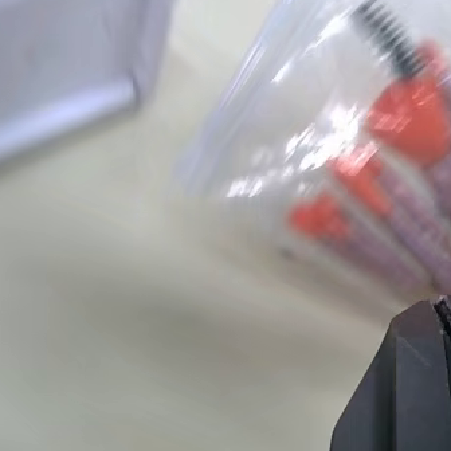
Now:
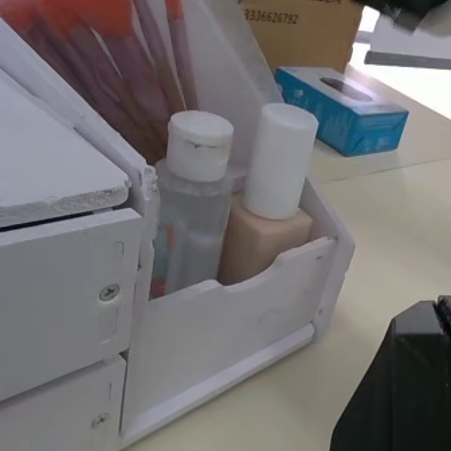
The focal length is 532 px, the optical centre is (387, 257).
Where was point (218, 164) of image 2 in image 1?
out of view
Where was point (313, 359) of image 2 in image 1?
[136, 127]
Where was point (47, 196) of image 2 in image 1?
out of view
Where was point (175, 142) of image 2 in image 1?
out of view
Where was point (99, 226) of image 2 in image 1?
out of view
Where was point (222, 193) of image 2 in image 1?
out of view
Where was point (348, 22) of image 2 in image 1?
out of view
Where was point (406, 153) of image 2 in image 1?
out of view
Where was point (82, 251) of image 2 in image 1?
out of view
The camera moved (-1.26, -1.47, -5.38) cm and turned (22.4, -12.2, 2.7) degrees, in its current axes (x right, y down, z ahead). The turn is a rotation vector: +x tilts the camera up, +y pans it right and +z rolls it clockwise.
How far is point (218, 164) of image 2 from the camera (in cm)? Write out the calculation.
Same point in image 1: out of view, so can't triangulate
Depth by eye ≈ 20.1 cm
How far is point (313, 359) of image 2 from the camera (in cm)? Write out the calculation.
Same point in image 1: (136, 127)
Lens distortion: small
Corrected for the turn = (136, 127) rotated by (-22.4, 12.2, -2.7) degrees = (266, 349)
Parallax in x = 266 - 313 = -47 px
Pixels from centre = 266 - 387 = -121 px
Depth = (focal length × move right - pixels from centre × move ahead) / parallax = (532 × (-1.26) - (-121) × (-5.38)) / (-47) = (-670.32 - 650.98) / (-47) = -1321.3 / (-47) = 28.1 cm
